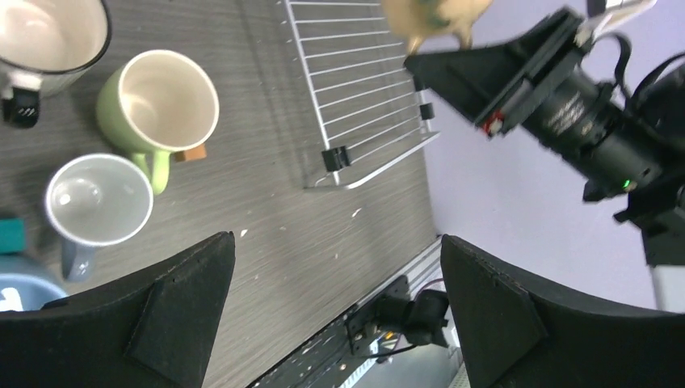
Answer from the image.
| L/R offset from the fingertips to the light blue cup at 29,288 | left 210 millimetres |
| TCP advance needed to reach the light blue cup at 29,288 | 20 millimetres |
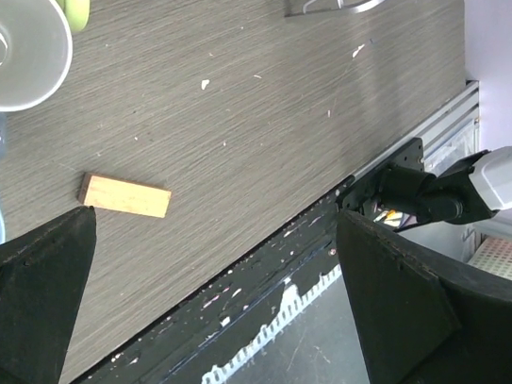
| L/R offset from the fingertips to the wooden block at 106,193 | left 89 millimetres |
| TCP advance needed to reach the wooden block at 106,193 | 108 millimetres |
